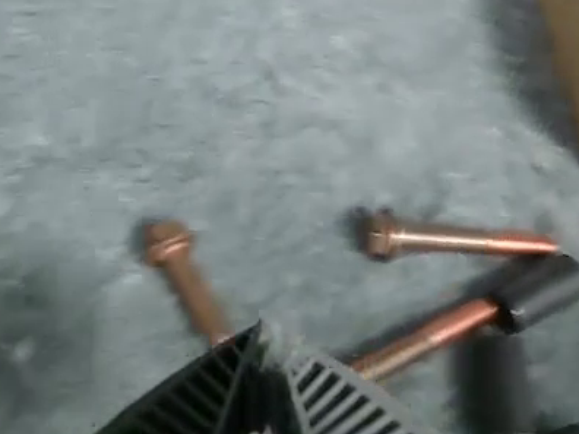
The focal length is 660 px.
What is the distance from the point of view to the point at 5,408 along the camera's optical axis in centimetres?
20.0

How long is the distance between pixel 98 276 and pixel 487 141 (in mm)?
157

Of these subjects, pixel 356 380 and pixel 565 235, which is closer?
pixel 356 380

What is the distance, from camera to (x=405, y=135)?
0.852 ft

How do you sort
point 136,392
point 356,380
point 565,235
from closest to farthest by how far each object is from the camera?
1. point 356,380
2. point 136,392
3. point 565,235

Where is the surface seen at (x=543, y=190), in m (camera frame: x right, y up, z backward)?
(0.098, 0.010, -0.254)

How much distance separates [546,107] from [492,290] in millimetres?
89

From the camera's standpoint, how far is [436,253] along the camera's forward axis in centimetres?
23.8

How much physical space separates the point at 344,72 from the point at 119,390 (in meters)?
0.151

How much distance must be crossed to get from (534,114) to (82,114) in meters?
0.179

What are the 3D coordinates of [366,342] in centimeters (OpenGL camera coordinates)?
(2.6, -4.2, -22.1)

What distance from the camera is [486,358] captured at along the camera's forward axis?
21.6 cm

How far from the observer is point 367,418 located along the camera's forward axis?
0.101 meters

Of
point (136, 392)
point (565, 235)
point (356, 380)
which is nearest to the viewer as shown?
point (356, 380)

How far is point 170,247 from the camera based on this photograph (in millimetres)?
218

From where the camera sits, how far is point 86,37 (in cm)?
26.5

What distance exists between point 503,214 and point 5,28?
20.5cm

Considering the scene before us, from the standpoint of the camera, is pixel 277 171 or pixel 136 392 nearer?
pixel 136 392

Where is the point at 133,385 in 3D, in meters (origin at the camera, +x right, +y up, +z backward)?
(-0.049, -0.053, -0.207)

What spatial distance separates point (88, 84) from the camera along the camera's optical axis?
25.5cm

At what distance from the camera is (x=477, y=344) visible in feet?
0.725

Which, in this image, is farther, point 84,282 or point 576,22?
point 576,22

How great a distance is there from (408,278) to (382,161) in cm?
4.8
